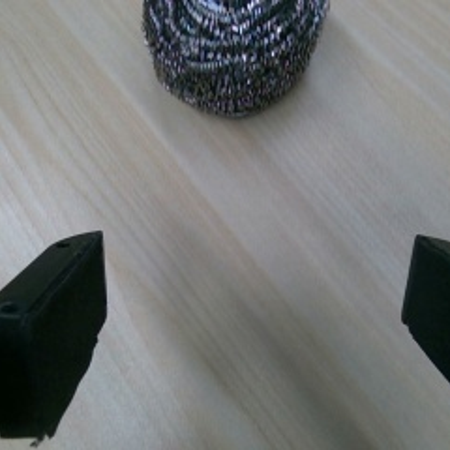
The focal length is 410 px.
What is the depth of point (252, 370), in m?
0.134
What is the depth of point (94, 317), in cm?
8.7
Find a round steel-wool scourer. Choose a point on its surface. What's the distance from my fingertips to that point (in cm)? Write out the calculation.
Where the fingertips would meet: pixel (247, 248), depth ≈ 11.2 cm
Round steel-wool scourer: pixel (231, 45), depth ≈ 11.5 cm
Forward = object depth - fingertip depth = 11.5 - 11.2 = 0.3 cm
Right of the fingertips ≈ -0.4 cm
Down from the fingertips ≈ -5.7 cm
Total distance = √(forward² + right² + down²) = √(0.3² + (-0.4)² + (-5.7)²) = 5.7 cm
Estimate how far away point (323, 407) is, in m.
0.131
